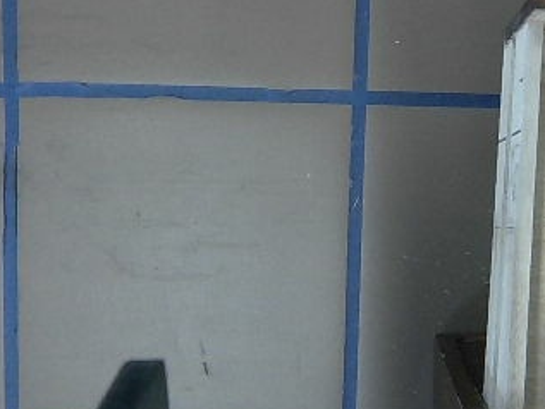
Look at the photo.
In this image, the depth of the point at 184,52 is roughly 55 cm.
The scene depth at the point at 212,16 is 55 cm.
Measured from the camera, the point at 514,236 is 40 cm away.
Comparing the point at 459,390 and the point at 312,299, the more distant object is the point at 312,299.
The point at 86,19 lies at roughly 56 cm from the camera.
The depth of the point at 373,121 is 54 cm.
